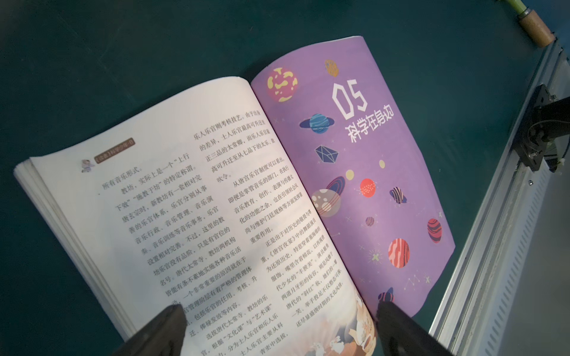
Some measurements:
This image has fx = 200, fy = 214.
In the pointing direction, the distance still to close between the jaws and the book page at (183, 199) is 59 mm.
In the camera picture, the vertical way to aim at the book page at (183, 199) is up.
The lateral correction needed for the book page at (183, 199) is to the left.
